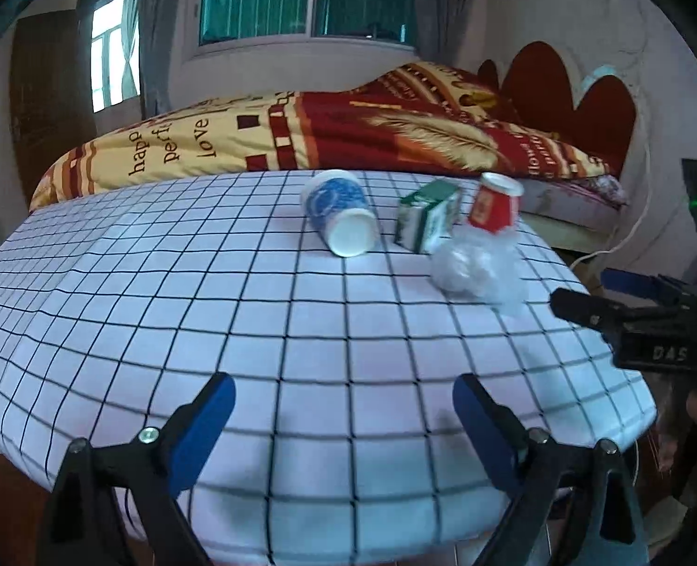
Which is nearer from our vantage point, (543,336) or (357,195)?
(543,336)

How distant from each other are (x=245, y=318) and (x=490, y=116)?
1421mm

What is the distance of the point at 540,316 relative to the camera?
233 millimetres

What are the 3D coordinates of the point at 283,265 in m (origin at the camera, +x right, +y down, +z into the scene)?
(-0.063, -0.018, 0.275)

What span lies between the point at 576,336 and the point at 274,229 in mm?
354

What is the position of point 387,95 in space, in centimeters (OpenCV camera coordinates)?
(22.2, -103.9, 131.7)

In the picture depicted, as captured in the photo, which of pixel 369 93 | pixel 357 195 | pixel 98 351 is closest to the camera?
pixel 98 351

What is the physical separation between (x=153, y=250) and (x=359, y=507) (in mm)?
337

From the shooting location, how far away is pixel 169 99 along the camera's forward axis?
1.437 m

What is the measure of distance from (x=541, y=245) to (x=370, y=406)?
0.352 m

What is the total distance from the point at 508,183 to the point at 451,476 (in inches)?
12.25

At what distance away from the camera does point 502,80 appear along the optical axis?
121.5 cm

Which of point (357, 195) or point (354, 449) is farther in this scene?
point (357, 195)

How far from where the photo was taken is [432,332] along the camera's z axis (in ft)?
0.708

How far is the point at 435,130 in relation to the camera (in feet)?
1.789

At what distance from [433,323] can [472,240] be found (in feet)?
0.272

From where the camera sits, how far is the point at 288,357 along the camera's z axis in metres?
0.191

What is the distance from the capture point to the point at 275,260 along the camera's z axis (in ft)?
0.919

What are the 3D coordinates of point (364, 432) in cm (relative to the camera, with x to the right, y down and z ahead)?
(1.0, 8.8, 15.2)

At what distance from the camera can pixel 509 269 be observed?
243 mm

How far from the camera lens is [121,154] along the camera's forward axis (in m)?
0.458

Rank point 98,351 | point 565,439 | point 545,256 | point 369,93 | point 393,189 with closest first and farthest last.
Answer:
point 565,439
point 98,351
point 545,256
point 393,189
point 369,93
